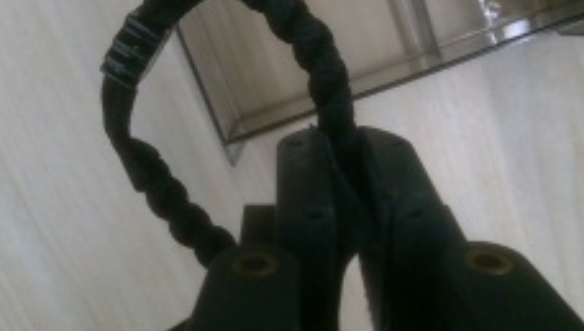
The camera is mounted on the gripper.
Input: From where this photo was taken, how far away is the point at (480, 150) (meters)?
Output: Looking through the camera, the point at (480, 150) is about 0.189 meters away.
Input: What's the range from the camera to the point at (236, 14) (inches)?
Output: Along the camera's viewing axis, the point at (236, 14) is 6.8 inches out.
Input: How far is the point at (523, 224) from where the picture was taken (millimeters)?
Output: The depth of the point at (523, 224) is 198 millimeters.
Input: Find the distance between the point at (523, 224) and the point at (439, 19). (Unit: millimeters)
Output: A straight line from the point at (523, 224) to the point at (439, 19) would be 79 millimeters long.
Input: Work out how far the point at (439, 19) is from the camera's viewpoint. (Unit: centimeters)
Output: The depth of the point at (439, 19) is 17.6 centimeters.
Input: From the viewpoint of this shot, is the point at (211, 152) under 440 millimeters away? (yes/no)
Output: yes
